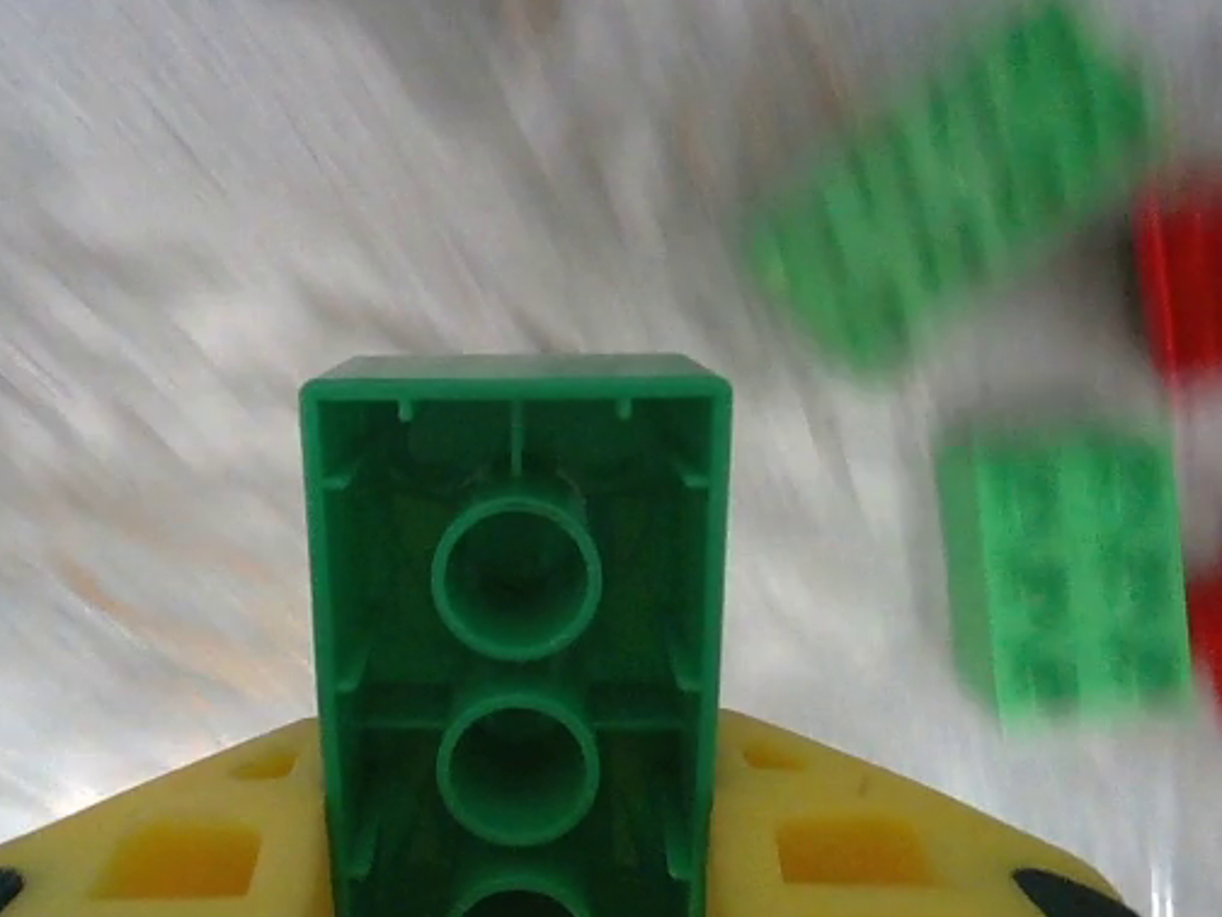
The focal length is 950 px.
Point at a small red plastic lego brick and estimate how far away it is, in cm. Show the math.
Location: (1206, 236)
Edge pixels: (1204, 186), (1220, 372)
Span in pixels = sqrt((1220 - 1204)**2 + (372 - 186)**2) = 187 px
Actual span ~ 3.1 cm
Depth = focal length * actual span / span in pixels = 950 * 3.1 / 187 = 15.7 cm
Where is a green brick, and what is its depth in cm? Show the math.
Location: (1060, 517)
Edge pixels: (1052, 430), (1077, 715)
Span in pixels = sqrt((1077 - 1052)**2 + (715 - 430)**2) = 286 px
Actual span ~ 4.8 cm
Depth = focal length * actual span / span in pixels = 950 * 4.8 / 286 = 15.9 cm
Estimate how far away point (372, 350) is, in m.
0.181
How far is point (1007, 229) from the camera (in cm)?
15.2
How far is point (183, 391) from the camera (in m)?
0.184
